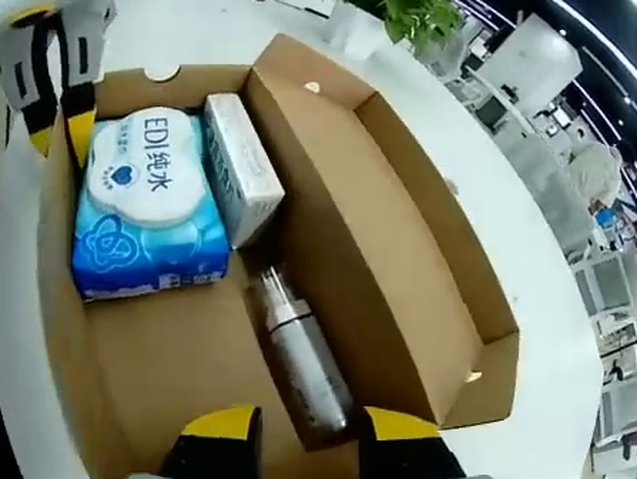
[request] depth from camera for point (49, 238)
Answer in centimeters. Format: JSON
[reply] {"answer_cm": 9.9}
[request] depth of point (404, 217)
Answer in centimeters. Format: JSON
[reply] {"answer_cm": 24.6}
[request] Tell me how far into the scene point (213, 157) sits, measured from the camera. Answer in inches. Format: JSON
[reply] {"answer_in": 8.3}
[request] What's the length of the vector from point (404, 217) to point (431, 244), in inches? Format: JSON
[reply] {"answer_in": 1.6}
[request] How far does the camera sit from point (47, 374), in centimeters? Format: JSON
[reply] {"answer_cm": 12.0}
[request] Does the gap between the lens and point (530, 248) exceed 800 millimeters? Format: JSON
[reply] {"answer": false}
